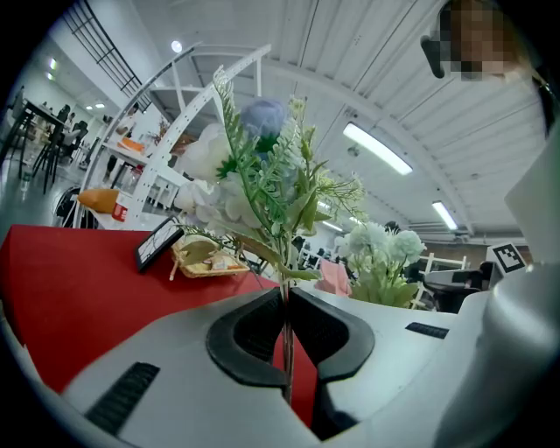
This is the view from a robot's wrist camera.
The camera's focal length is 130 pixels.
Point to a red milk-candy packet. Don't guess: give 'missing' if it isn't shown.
missing

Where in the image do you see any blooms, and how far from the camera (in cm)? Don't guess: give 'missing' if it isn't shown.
column 248, row 144, 9.2 centimeters

